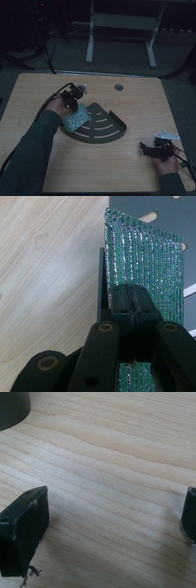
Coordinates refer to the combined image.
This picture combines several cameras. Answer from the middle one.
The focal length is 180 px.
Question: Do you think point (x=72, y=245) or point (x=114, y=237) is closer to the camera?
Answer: point (x=114, y=237)

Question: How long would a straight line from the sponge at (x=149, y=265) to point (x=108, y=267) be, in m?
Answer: 0.038m

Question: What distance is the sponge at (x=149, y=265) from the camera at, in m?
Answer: 0.136m

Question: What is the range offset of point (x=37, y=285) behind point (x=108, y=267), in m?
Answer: 0.074m

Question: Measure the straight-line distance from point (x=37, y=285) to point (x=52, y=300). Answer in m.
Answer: 0.022m

